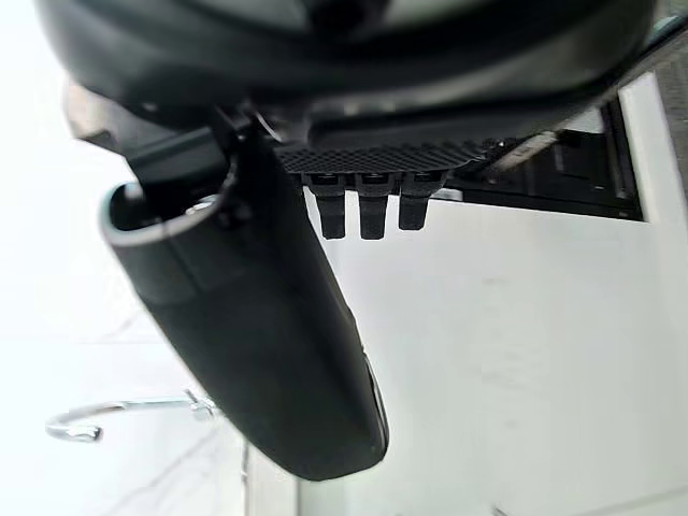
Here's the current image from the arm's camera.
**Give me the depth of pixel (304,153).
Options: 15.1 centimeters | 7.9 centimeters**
7.9 centimeters

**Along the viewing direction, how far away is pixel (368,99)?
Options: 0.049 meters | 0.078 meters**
0.049 meters

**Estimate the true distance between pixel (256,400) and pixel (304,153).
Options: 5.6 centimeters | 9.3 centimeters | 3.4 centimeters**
5.6 centimeters

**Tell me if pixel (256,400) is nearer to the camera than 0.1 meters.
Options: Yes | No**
Yes

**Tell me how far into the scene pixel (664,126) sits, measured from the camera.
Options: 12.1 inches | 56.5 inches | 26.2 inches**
26.2 inches

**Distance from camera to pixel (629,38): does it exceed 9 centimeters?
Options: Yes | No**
No

